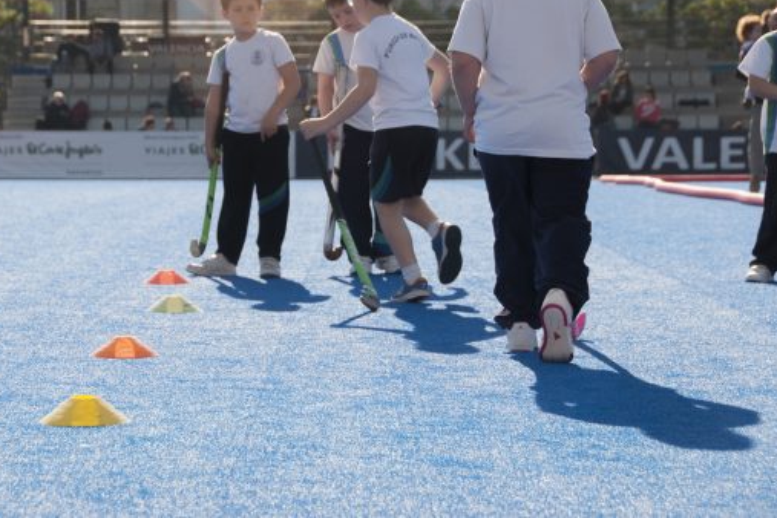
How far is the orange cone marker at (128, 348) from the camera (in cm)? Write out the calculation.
Edges: (93, 353), (156, 353)
Actual span across the line of sight ≈ 23.4 cm
Span in pixels = 156 - 93 = 63 px
Focal length ≈ 1380 px
Depth = focal length × actual span / span in pixels = 1380 × 23.4 / 63 = 512.6 cm
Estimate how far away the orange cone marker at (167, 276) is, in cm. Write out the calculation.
Edges: (147, 280), (187, 280)
Actual span across the line of sight ≈ 22.5 cm
Span in pixels = 187 - 147 = 40 px
Depth = focal length × actual span / span in pixels = 1380 × 22.5 / 40 = 776.2 cm
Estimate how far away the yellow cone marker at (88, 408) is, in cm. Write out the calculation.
Edges: (41, 418), (126, 418)
Actual span across the line of sight ≈ 24.0 cm
Span in pixels = 126 - 41 = 85 px
Depth = focal length × actual span / span in pixels = 1380 × 24.0 / 85 = 389.6 cm
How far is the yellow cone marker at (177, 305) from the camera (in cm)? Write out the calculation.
Edges: (150, 309), (198, 309)
Actual span across the line of sight ≈ 22.3 cm
Span in pixels = 198 - 150 = 48 px
Depth = focal length × actual span / span in pixels = 1380 × 22.3 / 48 = 641.1 cm
